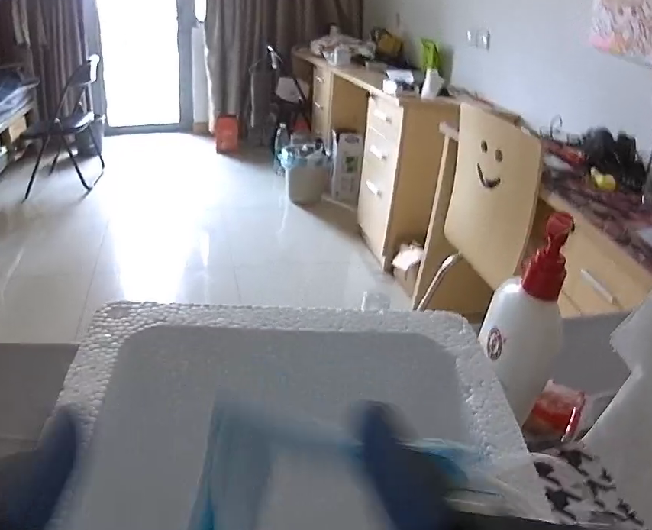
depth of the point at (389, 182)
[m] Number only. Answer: 1.88
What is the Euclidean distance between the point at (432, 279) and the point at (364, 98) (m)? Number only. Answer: 1.24
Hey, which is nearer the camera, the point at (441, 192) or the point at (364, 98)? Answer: point at (441, 192)
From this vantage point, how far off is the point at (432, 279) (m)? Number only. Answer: 1.58
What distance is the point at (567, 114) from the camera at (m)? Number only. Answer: 1.53
